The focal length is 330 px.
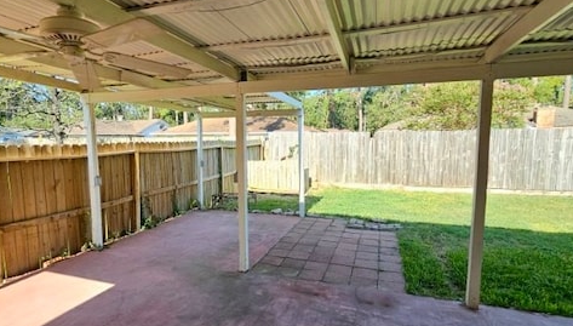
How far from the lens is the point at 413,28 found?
2733 millimetres

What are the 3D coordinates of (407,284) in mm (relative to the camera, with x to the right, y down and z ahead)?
(1356, 1381, 3927)

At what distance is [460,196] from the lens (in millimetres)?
9200

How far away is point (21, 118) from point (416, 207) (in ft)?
43.3

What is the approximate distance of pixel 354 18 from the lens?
254 cm

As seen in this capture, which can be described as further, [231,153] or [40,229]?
[231,153]

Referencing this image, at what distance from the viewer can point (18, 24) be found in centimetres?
240

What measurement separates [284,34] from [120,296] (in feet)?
10.2

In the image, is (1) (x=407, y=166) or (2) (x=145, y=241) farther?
(1) (x=407, y=166)

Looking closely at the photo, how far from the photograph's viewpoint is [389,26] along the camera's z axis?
8.85 feet

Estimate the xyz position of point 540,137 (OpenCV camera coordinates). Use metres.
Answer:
(6.43, -0.64, 9.16)

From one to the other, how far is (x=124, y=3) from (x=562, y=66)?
3.51 m

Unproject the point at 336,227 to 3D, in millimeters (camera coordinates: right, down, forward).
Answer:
(885, 1187, 6256)

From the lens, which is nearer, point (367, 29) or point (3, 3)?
point (3, 3)

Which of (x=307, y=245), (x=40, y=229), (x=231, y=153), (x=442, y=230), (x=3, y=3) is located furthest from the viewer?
(x=231, y=153)

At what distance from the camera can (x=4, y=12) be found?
216 centimetres

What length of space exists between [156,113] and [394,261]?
3246 cm

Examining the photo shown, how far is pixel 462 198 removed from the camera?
9.06 metres

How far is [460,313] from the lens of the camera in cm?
333

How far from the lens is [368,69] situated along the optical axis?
4177 mm

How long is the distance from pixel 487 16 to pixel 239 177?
289 cm

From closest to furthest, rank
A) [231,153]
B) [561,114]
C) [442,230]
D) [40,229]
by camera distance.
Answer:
[40,229] < [442,230] < [231,153] < [561,114]

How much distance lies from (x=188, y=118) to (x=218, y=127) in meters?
10.0
